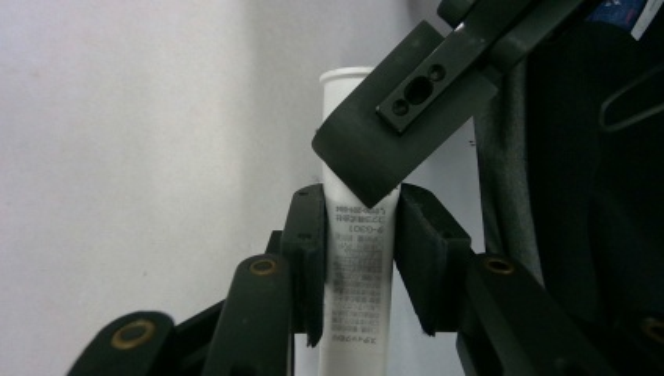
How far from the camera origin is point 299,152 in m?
0.15

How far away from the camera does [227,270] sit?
13.8 centimetres

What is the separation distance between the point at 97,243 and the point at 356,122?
0.402ft

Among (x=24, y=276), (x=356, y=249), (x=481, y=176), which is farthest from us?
(x=481, y=176)

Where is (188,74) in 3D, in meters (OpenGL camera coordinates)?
(-0.062, 0.049, -0.146)

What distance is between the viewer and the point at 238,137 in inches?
5.71

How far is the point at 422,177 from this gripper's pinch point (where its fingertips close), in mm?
52

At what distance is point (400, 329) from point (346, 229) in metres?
0.08

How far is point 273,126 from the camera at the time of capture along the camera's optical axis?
0.15 meters

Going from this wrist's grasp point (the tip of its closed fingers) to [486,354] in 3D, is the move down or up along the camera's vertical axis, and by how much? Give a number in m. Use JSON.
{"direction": "down", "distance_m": 0.024}

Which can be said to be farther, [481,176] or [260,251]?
[481,176]

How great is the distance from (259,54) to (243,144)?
42mm

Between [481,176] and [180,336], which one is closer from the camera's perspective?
[180,336]

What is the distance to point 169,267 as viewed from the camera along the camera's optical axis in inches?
5.33

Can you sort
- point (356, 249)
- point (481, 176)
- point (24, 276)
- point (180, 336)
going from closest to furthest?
point (180, 336), point (356, 249), point (24, 276), point (481, 176)

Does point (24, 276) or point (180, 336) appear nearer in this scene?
point (180, 336)

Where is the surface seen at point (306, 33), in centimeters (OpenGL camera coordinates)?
(-1.2, 7.1, -15.5)

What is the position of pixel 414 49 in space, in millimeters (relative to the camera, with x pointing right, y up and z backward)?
(18, 31, -76)

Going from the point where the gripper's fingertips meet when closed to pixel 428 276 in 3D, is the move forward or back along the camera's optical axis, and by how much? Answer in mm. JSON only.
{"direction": "back", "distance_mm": 38}

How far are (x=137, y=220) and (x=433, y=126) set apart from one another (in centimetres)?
12.0

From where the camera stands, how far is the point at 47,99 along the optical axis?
138 millimetres

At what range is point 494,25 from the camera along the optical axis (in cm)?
6.3

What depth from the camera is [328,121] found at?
2.71 inches

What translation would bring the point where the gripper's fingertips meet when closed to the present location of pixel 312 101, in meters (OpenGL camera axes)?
(-0.018, 0.046, -0.038)

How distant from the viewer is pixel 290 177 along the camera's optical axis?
0.15m

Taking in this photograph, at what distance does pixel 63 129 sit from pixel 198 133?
0.05 meters
